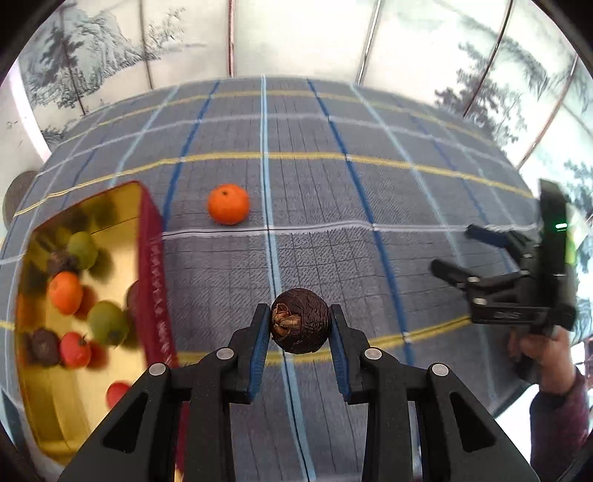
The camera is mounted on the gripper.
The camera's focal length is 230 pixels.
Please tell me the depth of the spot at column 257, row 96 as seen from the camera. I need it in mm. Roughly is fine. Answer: 346 mm
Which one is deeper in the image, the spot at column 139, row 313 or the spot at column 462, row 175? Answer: the spot at column 462, row 175
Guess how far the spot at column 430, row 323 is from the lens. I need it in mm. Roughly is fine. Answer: 173 mm
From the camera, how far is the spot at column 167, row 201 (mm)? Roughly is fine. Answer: 208 mm
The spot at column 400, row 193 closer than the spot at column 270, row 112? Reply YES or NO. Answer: YES
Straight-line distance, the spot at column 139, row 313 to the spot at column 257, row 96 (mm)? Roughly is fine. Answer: 400 mm
